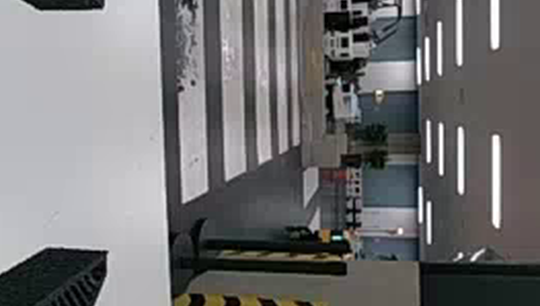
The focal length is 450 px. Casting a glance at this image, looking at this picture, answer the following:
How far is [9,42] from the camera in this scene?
33.6cm

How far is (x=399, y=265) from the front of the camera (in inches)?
110.48

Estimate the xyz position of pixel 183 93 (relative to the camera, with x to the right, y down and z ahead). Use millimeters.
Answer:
(-480, -334, 2473)

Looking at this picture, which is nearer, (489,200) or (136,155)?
(136,155)

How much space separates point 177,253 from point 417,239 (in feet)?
32.85

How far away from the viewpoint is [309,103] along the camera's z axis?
6.86m

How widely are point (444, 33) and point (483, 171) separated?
4.14m

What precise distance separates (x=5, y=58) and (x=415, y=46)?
11.96 metres

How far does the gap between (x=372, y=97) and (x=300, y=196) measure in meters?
6.02

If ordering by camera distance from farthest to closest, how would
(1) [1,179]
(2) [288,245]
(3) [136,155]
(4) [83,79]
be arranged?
(2) [288,245]
(3) [136,155]
(4) [83,79]
(1) [1,179]

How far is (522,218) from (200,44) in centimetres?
420.4

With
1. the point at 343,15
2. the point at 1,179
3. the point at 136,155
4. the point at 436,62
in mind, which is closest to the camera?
the point at 1,179

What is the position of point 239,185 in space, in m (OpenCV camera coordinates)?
(-0.241, 0.253, 3.521)

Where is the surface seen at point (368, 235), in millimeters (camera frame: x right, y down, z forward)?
(2536, 2103, 11612)

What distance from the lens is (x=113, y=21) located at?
18.62 inches

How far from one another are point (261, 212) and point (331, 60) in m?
6.05

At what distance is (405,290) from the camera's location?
96.57 inches

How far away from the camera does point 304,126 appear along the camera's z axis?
669.7cm

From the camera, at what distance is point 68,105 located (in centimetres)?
40.5

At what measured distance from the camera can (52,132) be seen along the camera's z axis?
38.5 cm

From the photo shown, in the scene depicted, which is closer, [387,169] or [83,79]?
[83,79]

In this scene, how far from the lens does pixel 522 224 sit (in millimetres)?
4984

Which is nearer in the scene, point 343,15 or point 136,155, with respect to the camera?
point 136,155
